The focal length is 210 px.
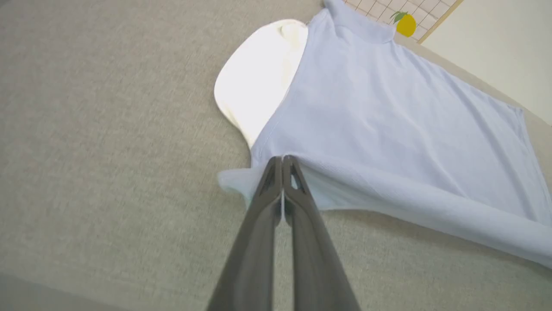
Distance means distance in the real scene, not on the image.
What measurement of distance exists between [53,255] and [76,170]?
0.058 metres

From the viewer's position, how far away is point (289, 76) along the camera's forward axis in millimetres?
234

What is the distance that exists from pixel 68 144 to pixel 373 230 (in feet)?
0.870

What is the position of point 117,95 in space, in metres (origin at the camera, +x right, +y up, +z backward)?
(-0.134, 0.044, -0.176)

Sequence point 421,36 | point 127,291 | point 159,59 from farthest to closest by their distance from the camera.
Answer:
1. point 421,36
2. point 159,59
3. point 127,291

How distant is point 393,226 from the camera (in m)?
0.200

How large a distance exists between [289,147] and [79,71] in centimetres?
19.8

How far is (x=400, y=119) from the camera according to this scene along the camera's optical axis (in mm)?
261

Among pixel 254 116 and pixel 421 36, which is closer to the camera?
pixel 254 116

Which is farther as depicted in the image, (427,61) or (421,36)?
(421,36)

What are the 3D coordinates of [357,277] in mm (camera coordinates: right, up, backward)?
(71, -113, -179)

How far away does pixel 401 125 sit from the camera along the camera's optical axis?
10.14 inches

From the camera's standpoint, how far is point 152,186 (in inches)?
6.28

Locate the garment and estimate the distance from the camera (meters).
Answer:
(388, 112), 0.261 meters

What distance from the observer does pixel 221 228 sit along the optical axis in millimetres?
163

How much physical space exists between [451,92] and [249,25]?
1.080 feet

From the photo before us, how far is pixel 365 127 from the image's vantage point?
9.43 inches

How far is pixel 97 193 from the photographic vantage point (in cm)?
14.9
